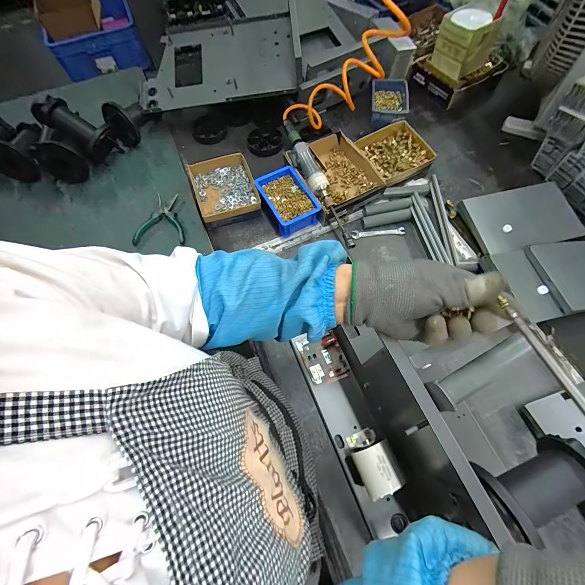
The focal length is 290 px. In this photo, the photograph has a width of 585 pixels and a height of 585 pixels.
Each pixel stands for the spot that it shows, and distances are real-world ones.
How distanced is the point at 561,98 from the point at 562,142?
3.69 inches

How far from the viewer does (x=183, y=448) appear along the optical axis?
201 millimetres

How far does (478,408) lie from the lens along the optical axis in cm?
52.6

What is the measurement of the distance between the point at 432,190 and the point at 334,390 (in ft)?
1.698

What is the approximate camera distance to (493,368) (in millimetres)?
289

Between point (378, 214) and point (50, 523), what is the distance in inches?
26.79

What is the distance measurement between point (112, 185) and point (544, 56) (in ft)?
3.583

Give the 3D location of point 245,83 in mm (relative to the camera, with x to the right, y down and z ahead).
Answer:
(-147, -656, 922)

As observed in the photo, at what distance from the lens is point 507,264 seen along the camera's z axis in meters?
0.587

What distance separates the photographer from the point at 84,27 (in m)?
1.289

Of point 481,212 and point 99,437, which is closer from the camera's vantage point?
point 99,437

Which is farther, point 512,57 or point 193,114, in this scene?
point 512,57

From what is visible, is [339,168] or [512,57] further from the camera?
[512,57]

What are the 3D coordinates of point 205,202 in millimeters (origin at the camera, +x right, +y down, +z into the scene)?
(-206, -212, 696)

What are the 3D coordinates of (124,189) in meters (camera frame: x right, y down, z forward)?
(-0.422, -0.258, 0.738)

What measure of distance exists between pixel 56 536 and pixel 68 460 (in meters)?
0.031

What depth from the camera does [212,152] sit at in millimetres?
786

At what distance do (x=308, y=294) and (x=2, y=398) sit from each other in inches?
8.22

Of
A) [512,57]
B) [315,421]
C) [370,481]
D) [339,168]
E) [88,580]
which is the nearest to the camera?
[88,580]

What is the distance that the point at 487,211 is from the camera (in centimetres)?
65.7

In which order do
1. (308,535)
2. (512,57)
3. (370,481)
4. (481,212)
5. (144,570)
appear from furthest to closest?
1. (512,57)
2. (481,212)
3. (370,481)
4. (308,535)
5. (144,570)

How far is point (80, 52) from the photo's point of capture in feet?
4.557

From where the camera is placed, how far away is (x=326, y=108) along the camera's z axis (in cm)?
82.2
